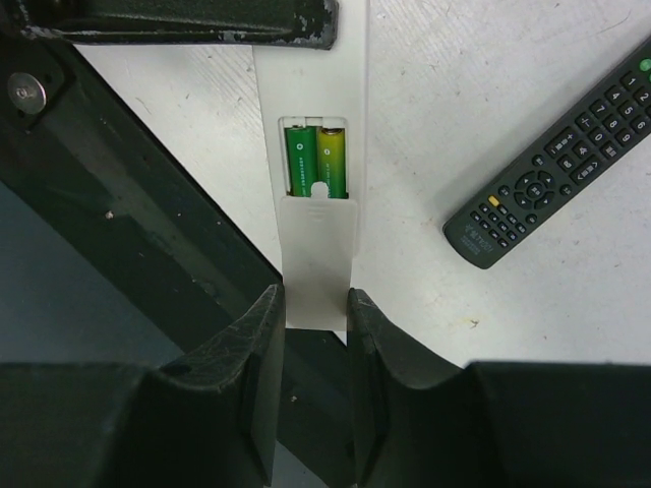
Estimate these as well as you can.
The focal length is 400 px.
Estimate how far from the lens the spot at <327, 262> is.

0.142 meters

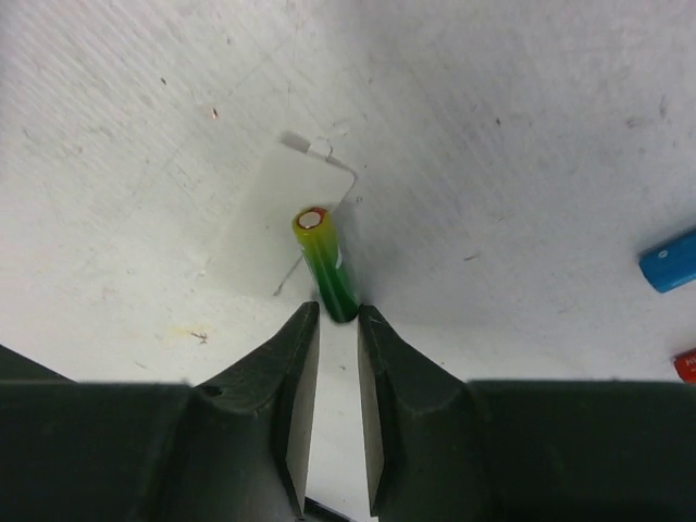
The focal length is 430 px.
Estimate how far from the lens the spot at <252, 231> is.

0.129 meters

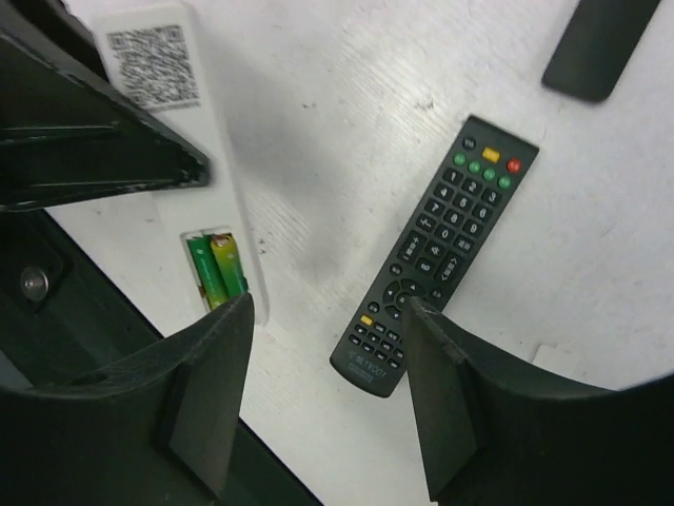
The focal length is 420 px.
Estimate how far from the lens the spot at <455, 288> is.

0.254 meters

